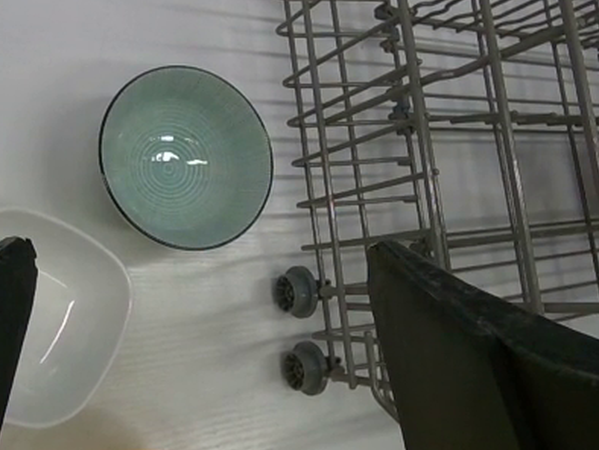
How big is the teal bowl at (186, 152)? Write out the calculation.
Physical size ≈ 11.1 cm
Edge pixels: (186, 67), (186, 248)
Size in the image = 248 − 67 = 181 px
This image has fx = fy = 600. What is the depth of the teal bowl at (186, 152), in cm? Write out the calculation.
Distance = focal length × physical size ÷ size in the image = 600 × 11.1 ÷ 181 = 36.8 cm
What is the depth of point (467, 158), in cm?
52.6
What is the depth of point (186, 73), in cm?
36.8
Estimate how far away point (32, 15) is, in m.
0.39
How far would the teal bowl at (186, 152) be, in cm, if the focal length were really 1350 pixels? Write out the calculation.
Distance = focal length × physical size ÷ size in the image = 1350 × 11.1 ÷ 181 = 82.8 cm
